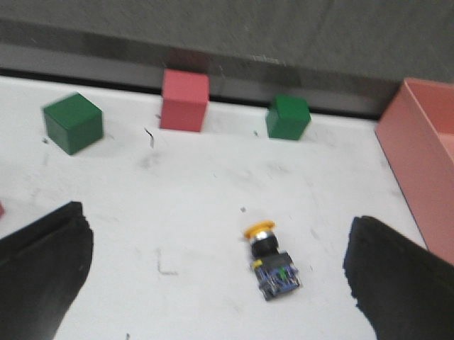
**Question:** The gripper is over the green cube located at column 73, row 120 and must go to the pink cube located at column 185, row 88. Which way across the image should it move, right or left?
**Answer:** Right

**Question:** On a centred gripper, which side is a bumper pad against the green cube located at column 73, row 120 least needed, left or right?
**Answer:** Right

